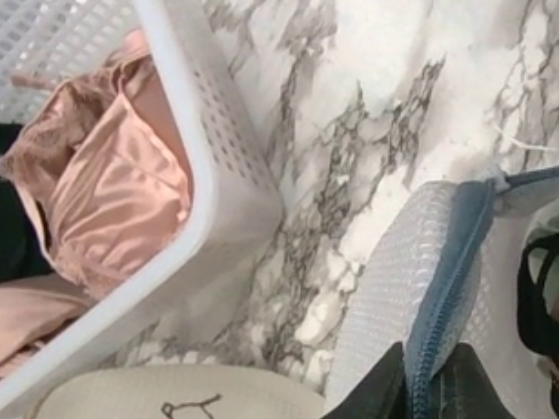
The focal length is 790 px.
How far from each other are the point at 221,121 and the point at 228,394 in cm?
15.3

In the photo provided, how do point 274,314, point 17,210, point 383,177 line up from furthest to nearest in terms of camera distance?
point 17,210
point 274,314
point 383,177

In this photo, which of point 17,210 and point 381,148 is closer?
point 381,148

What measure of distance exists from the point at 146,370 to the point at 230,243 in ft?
0.281

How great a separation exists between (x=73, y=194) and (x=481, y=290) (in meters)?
0.415

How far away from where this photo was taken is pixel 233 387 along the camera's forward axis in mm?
459

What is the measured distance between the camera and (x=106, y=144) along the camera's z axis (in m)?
0.533

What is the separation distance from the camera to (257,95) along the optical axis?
1.723ft

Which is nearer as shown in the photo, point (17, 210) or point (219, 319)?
point (219, 319)

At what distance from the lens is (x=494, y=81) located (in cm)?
41.4

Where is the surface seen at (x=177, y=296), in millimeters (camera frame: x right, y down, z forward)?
(-59, 54, 509)

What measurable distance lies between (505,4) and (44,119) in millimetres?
290

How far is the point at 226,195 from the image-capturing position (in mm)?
428

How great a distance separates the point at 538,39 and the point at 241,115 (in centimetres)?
19.0

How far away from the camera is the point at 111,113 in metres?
0.528

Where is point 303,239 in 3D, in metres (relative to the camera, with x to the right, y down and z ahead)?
(0.016, 0.018, 0.486)

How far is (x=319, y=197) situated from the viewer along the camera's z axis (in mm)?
482

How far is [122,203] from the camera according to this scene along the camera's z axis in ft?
1.693

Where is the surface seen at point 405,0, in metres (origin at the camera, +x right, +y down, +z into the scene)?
(0.073, -0.120, 0.459)

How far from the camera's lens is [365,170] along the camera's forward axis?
1.518 ft

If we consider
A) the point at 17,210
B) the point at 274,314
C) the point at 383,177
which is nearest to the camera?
the point at 383,177

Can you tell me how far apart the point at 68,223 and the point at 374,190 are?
19.1cm
